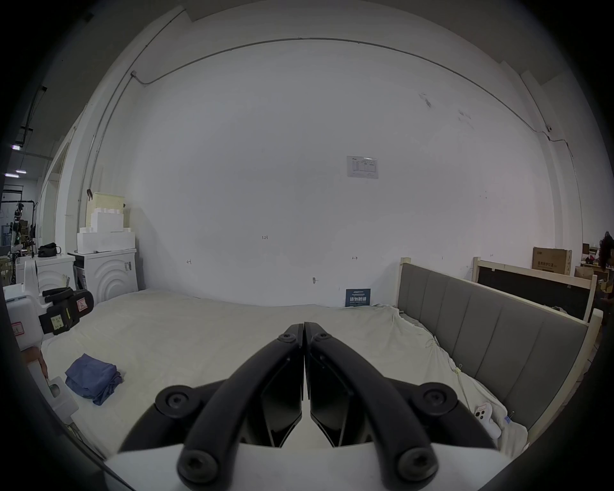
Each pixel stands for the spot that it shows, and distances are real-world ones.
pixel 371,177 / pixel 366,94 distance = 80.8 centimetres
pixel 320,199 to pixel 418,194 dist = 75.2 centimetres
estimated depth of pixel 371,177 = 118.0 centimetres
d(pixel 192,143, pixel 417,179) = 186.1 centimetres
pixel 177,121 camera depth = 118.5 centimetres
